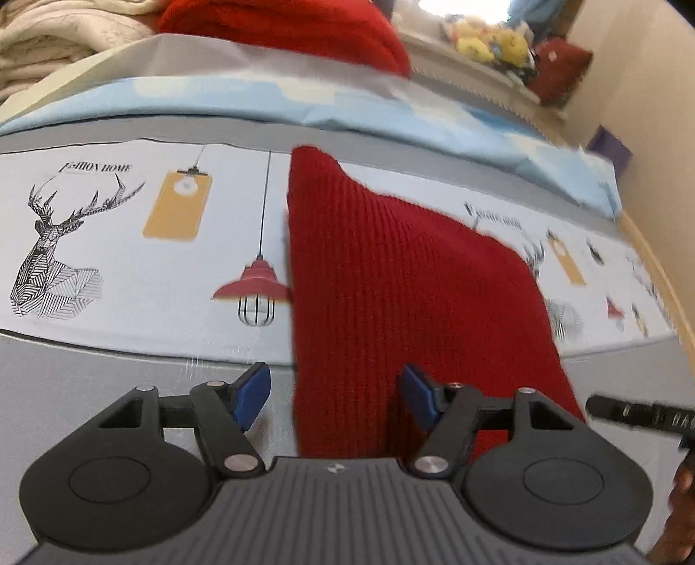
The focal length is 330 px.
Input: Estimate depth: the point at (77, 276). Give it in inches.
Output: Estimated at 9.2 inches.
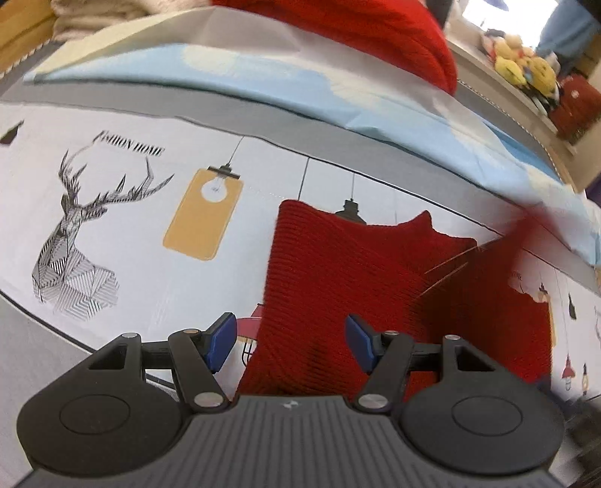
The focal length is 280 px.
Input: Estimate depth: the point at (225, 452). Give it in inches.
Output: Estimated at 1.7 inches.
